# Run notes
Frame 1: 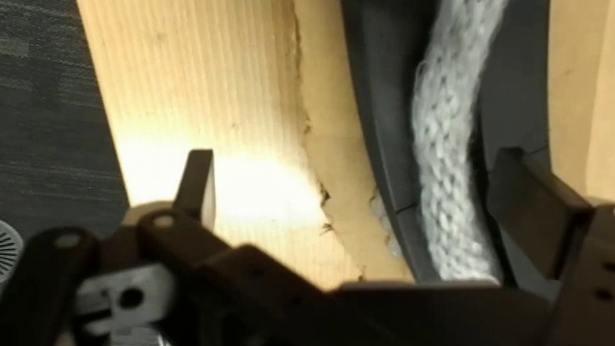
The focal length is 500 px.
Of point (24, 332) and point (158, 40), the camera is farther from point (158, 40).
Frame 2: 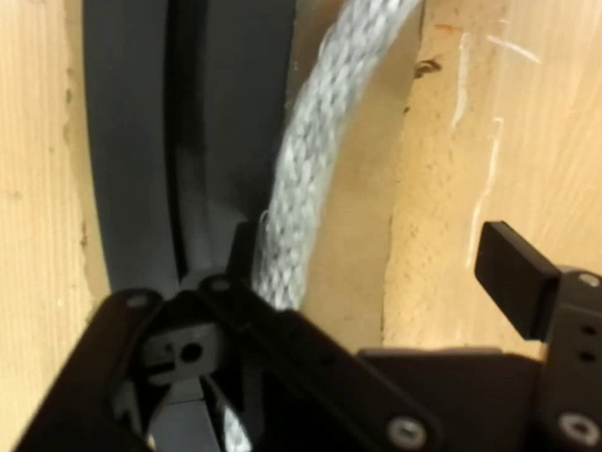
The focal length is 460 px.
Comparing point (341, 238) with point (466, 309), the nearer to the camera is point (341, 238).
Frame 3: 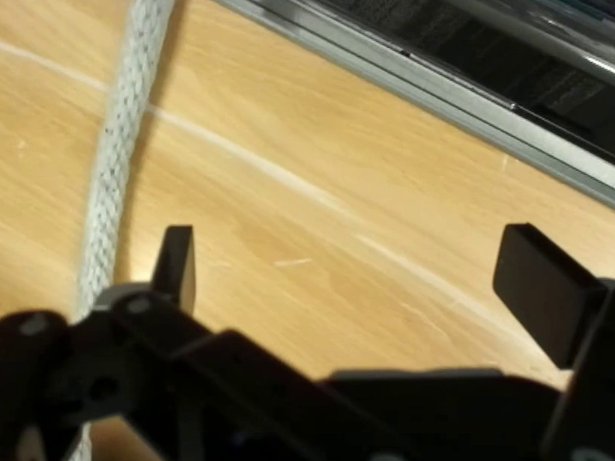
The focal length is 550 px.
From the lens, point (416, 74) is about 24.7 cm away.
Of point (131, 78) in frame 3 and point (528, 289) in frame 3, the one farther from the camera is point (131, 78) in frame 3.
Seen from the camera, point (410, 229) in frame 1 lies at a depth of 20.0 cm.
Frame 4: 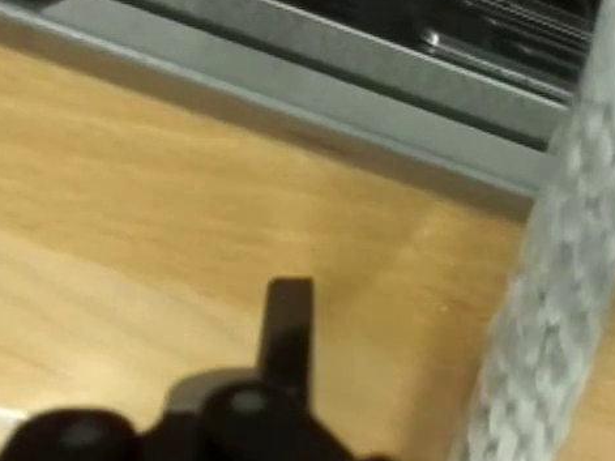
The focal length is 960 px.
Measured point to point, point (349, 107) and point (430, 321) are 4.2 cm apart.
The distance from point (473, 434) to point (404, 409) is 2.0 cm.
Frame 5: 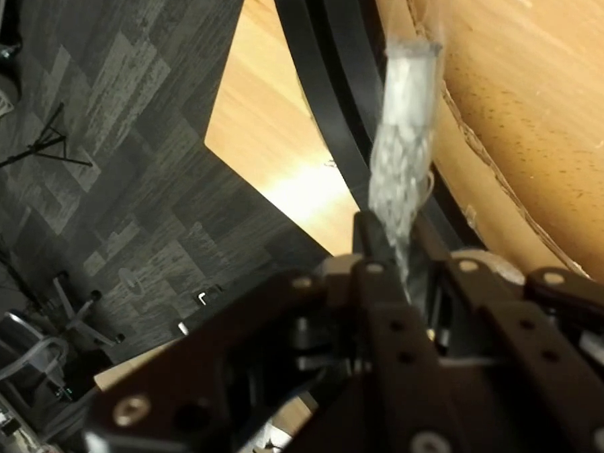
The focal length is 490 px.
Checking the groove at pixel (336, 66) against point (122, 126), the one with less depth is the groove at pixel (336, 66).
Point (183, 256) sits 247.7 cm from the camera.
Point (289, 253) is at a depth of 197.2 cm.
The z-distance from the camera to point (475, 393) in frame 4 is 16.2 cm.
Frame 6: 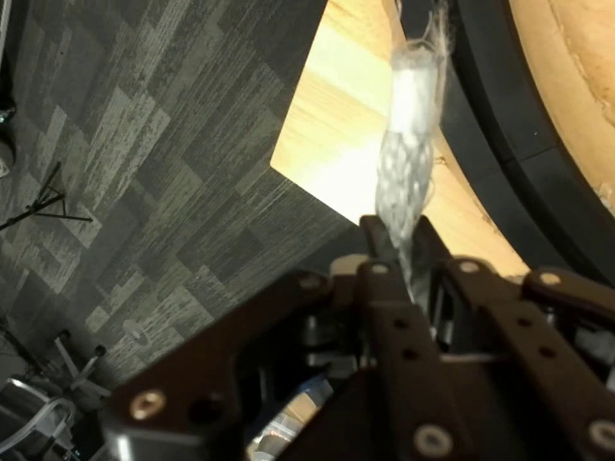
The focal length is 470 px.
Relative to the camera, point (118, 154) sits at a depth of 208.8 cm.
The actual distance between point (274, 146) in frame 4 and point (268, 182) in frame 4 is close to 0.6 cm.
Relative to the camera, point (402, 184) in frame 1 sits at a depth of 18.6 cm.
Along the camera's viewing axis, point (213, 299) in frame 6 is 229.2 cm out.
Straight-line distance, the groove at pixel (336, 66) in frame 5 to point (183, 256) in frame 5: 225.0 cm.
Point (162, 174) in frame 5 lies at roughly 221.4 cm from the camera.
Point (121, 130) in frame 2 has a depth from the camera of 14.9 cm.
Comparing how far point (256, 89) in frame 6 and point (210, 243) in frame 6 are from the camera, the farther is point (210, 243) in frame 6.
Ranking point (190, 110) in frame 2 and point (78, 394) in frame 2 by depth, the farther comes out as point (190, 110) in frame 2.
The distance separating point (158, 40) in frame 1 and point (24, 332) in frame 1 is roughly 15.7 cm.
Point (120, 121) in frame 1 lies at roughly 22.4 cm from the camera.
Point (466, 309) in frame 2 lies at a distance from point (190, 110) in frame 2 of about 18.7 cm.
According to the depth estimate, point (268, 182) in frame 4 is 16.7 cm from the camera.
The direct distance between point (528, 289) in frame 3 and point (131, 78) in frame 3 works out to 18.7 cm.
